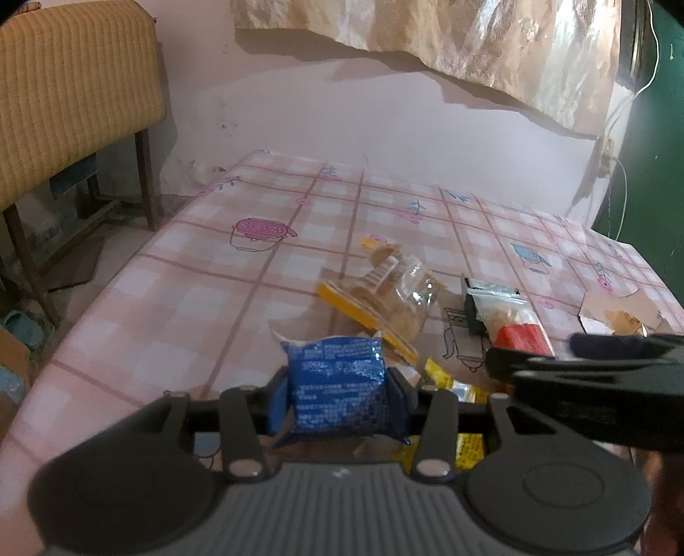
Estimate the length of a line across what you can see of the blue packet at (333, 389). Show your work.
Physical size ≈ 4.3 cm
Opposite edges: (330, 337), (337, 436)
Size in pixels = √((337 - 330)² + (436 - 337)²) = 99 px
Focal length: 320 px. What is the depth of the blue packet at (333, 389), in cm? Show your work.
Distance from the camera = focal length × physical size / size in pixels = 320 × 4.3 / 99 = 13.9 cm
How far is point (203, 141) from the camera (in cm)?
89.0
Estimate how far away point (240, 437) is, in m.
0.070
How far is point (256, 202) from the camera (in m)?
0.352
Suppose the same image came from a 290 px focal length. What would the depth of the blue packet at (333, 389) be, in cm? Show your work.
Distance from the camera = focal length × physical size / size in pixels = 290 × 4.3 / 99 = 12.6 cm
